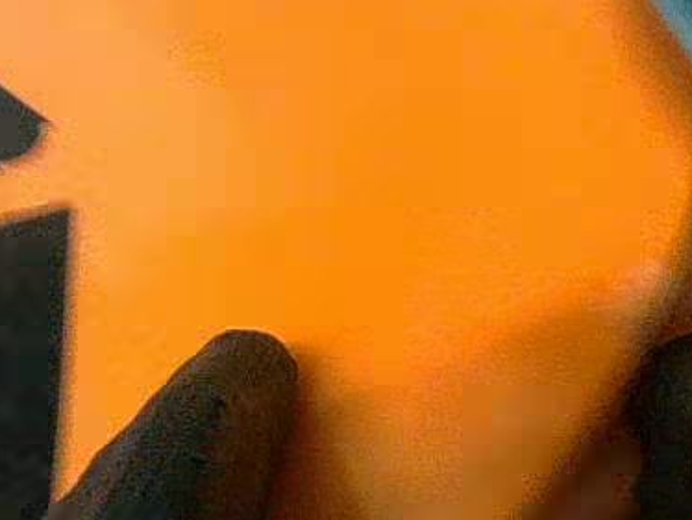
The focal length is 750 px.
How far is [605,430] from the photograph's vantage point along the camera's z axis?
0.291 feet

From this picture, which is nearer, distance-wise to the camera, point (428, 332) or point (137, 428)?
point (137, 428)

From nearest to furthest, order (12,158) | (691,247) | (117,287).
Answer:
(691,247) < (117,287) < (12,158)

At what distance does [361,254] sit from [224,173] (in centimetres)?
3.2

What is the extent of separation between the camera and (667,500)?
0.256 feet

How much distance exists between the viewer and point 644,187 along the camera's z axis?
0.329ft

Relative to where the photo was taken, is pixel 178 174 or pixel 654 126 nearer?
pixel 654 126

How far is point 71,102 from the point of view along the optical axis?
5.91 inches

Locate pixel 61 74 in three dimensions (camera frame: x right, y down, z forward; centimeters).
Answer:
(-5.7, -3.7, 15.6)

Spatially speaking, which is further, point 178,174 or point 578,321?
point 178,174

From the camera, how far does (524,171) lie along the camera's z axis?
0.365 feet

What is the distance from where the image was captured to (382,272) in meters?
0.110

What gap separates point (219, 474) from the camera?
0.072 meters

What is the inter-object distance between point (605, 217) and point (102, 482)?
0.071 metres

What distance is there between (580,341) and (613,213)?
0.065 feet

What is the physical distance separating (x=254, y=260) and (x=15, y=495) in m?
0.047

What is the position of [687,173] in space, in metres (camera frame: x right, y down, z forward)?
(0.046, -0.012, 0.098)

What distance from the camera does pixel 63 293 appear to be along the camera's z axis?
0.124 meters

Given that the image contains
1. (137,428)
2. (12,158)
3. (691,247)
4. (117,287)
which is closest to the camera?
(137,428)

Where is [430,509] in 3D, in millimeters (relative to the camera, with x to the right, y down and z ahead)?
(10, 30, 87)

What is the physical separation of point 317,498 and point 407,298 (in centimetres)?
3.1

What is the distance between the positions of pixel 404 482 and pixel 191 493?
31mm

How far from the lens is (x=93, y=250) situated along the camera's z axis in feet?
0.419
